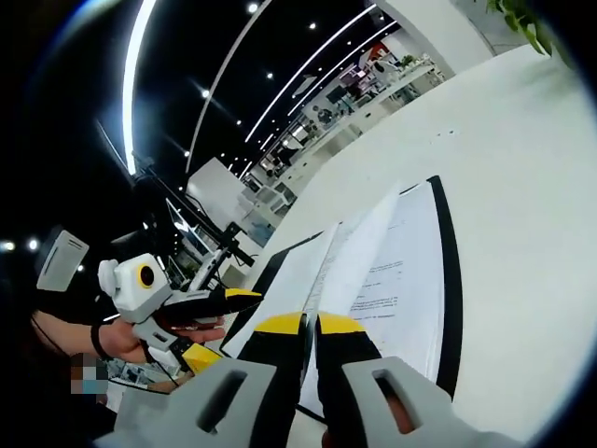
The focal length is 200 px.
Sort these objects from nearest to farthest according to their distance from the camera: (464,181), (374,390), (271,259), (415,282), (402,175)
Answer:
(374,390) < (415,282) < (464,181) < (402,175) < (271,259)

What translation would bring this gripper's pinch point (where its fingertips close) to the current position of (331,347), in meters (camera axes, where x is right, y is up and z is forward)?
(0.007, 0.011, -0.053)

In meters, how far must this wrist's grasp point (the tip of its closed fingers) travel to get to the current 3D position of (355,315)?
0.080

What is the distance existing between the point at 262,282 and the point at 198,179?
4.748 m

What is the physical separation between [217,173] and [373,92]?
418.3 centimetres

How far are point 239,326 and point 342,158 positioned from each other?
0.777 metres

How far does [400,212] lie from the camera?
0.251 m

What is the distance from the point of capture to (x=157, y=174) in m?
0.608

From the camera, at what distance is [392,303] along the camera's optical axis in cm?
16.1

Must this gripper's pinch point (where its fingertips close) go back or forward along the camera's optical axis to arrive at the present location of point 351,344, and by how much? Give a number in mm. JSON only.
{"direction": "back", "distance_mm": 51}

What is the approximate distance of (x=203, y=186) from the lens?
167.95 inches

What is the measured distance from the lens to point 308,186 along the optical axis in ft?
3.230

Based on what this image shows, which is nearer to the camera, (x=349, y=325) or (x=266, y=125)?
(x=349, y=325)

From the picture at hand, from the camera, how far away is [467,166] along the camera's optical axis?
195 mm

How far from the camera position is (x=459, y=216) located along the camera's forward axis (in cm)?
16.8

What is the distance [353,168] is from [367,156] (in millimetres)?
62

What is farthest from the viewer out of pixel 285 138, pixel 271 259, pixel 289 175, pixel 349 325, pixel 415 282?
pixel 285 138

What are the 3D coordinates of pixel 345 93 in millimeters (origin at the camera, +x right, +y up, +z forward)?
(1105, 3789, 4548)

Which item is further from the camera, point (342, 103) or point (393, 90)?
point (342, 103)

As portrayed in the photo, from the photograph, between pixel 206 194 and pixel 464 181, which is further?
pixel 206 194

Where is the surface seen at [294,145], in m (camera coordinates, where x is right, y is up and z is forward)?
(-0.358, 2.493, 5.540)

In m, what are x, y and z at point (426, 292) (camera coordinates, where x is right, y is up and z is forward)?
(0.103, -0.055, 0.140)

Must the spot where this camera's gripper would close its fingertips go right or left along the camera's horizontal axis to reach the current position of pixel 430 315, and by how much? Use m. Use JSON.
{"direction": "right", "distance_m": 0.093}

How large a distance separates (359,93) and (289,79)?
2.063 metres

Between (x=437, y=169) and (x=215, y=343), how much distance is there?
25.28 inches

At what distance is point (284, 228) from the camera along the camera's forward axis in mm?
735

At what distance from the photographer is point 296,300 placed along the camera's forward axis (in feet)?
0.976
